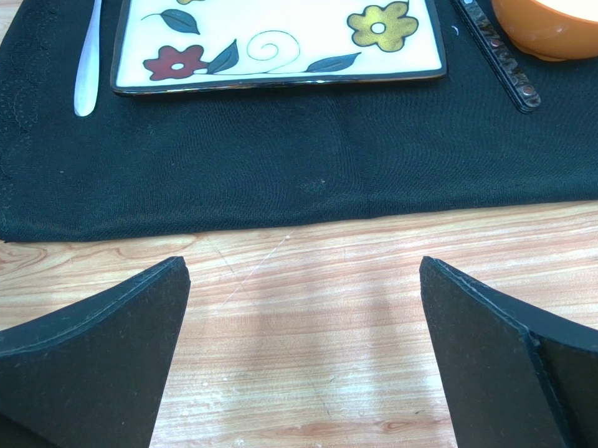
Answer right or left: which side of the gripper is the black cloth @ (258, 157) on in the image? Left
Robot gripper question: is the flowered plate @ (195, 44) within 50cm of the fingertips in a straight line? Yes
Going by the picture alone, is the black cloth @ (258, 157) up or down from the flowered plate @ (195, 44)? One word. Down
